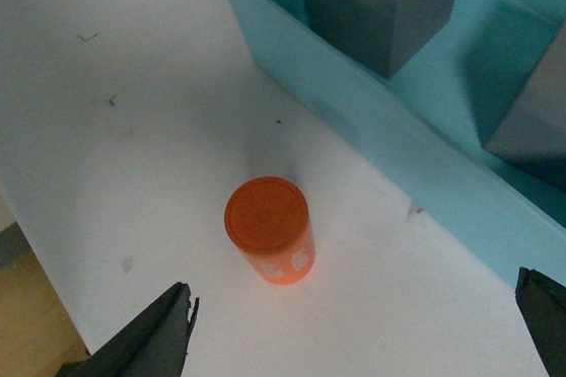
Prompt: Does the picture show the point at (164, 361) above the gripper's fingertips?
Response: no

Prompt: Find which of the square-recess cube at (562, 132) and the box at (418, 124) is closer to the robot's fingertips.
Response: the box

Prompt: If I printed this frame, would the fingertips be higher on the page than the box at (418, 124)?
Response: no

